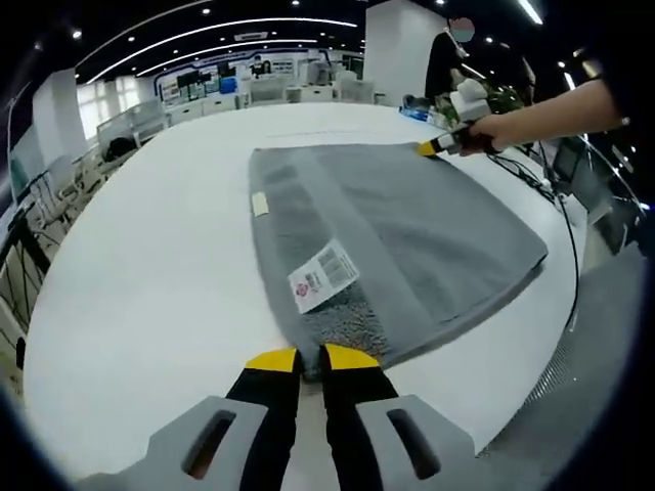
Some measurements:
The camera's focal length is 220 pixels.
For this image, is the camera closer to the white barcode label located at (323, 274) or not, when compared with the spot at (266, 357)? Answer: Nope.
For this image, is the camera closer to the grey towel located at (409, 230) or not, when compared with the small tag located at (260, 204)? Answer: Yep.
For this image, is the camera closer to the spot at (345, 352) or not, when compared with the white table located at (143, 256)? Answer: Yep.
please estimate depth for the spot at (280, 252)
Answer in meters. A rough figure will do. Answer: 0.18
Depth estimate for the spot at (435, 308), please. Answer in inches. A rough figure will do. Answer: 5
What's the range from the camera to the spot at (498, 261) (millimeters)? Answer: 169
